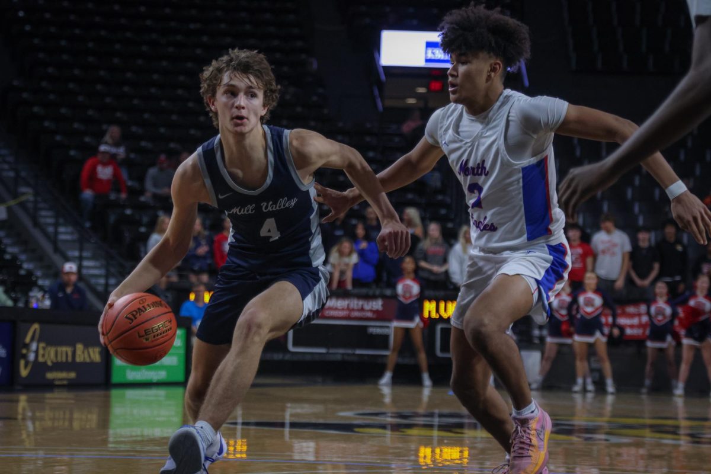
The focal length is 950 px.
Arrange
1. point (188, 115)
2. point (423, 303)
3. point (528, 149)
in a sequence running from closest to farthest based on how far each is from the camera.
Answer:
point (528, 149)
point (423, 303)
point (188, 115)

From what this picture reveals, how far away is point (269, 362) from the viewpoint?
14.6 m

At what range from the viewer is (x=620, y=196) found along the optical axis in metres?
19.5

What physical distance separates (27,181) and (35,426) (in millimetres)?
9436

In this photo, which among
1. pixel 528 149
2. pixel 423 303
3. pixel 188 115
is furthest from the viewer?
pixel 188 115

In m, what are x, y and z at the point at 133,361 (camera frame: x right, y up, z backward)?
(-1.10, -0.62, -4.71)

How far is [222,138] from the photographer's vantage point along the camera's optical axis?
4.62m

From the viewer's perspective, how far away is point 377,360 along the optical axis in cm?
1433

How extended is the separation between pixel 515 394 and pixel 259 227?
4.73 ft

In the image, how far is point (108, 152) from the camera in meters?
15.3

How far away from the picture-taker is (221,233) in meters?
14.6

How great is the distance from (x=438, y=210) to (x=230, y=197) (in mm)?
13475

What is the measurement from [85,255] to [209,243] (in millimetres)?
2663

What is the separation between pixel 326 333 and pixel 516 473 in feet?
33.4

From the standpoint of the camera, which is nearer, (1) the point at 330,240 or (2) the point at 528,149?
(2) the point at 528,149

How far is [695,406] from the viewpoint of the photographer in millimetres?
11195

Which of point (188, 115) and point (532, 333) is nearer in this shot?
point (532, 333)

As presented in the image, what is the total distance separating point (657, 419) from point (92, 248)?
403 inches

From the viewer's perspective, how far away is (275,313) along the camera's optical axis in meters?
4.26

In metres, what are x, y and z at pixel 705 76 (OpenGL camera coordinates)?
(0.87, 0.40, -2.37)

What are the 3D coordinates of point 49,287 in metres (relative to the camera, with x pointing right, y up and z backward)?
(-4.16, -0.68, -12.94)

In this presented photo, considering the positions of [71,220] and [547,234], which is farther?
[71,220]

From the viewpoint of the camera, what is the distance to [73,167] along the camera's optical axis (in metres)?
16.7
